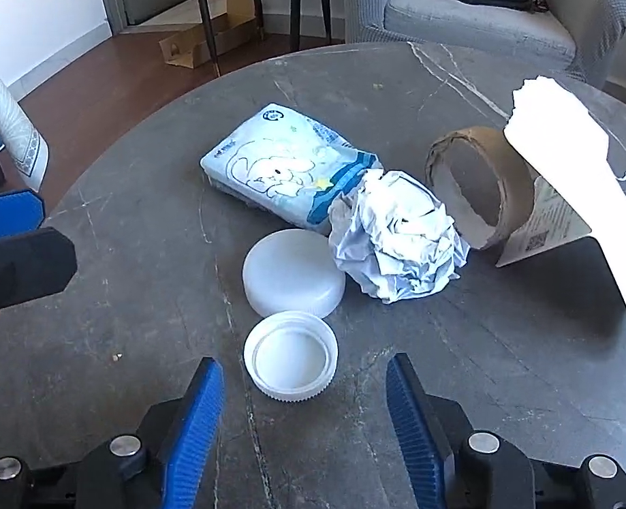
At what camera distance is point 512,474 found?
6.5 centimetres

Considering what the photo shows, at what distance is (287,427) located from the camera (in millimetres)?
128

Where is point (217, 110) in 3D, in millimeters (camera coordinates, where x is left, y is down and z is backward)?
(61, -93, -253)

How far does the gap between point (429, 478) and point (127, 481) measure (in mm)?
60

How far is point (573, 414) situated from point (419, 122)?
0.592 ft

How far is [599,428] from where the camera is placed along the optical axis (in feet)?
0.383

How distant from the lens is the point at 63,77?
5.373 ft

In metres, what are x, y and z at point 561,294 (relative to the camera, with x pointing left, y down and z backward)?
(-0.106, 0.017, -0.155)

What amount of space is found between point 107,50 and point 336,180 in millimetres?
2183

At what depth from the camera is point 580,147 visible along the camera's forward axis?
141 mm

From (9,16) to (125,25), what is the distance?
74.8 centimetres

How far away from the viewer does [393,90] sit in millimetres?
263

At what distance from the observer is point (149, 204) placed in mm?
199

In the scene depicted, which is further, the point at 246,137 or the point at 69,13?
the point at 69,13

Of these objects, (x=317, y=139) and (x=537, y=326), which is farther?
(x=317, y=139)

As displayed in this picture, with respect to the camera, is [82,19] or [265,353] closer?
[265,353]

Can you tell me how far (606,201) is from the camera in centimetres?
14.1

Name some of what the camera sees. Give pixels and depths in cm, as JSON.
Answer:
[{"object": "round grey marble table", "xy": [610, 442], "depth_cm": 11.2}, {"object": "white screw cap", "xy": [291, 353], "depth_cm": 13.8}, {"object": "crumpled paper ball", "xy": [396, 235], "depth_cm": 13.5}, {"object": "empty cardboard tape roll", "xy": [477, 187], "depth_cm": 19.6}, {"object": "white domed lid", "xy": [295, 283], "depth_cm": 15.1}, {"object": "blue-white tissue pack", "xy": [284, 171], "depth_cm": 18.4}]
